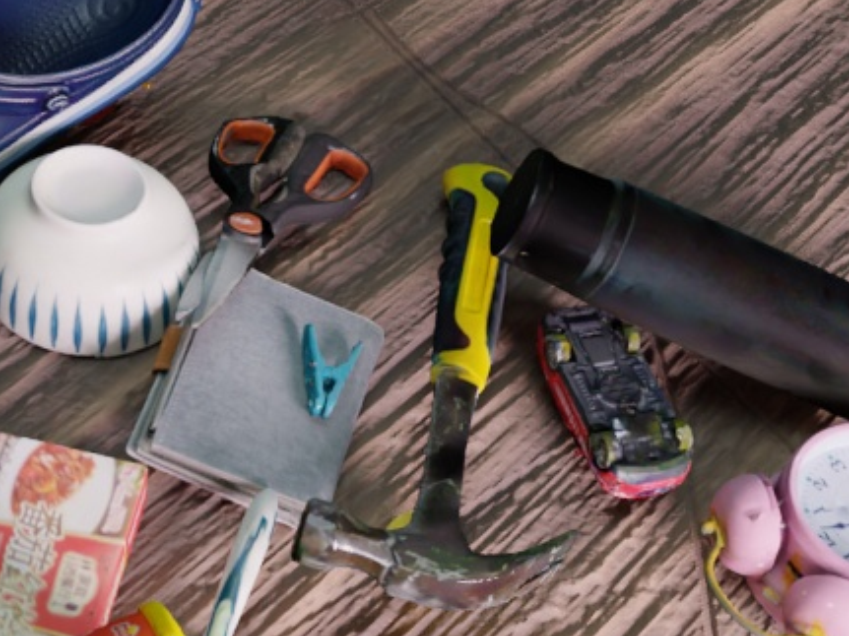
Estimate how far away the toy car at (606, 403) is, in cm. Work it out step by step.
Endpoints: (568, 306), (661, 494)
Physical span ≈ 10.9 cm
Span in the image = √((661 − 568)² + (494 − 306)²) = 210 px
Focal length ≈ 1810 px
Distance = focal length × physical span / span in the image = 1810 × 10.9 / 210 = 93.9 cm
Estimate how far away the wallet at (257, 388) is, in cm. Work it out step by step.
Endpoints: (305, 291), (220, 494)
Physical span ≈ 11.1 cm
Span in the image = √((305 − 220)² + (494 − 291)²) = 220 px
Distance = focal length × physical span / span in the image = 1810 × 11.1 / 220 = 91.3 cm
